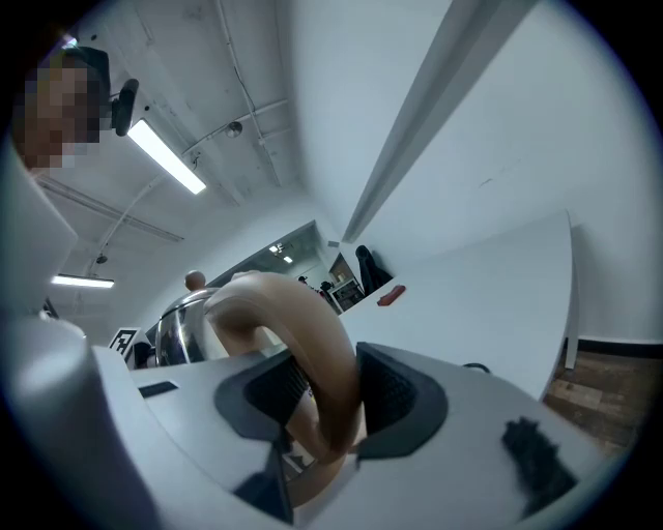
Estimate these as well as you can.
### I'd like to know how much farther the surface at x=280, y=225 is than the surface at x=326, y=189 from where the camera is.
0.90 meters

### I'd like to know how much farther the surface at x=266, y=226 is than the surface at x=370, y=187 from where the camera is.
1.61 meters

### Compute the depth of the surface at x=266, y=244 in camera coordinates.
2.80 meters

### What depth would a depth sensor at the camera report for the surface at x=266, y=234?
2.82 meters

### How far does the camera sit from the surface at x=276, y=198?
2.91 meters

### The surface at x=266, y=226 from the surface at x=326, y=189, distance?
1.50 meters

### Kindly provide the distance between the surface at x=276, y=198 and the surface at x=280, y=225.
0.60 meters

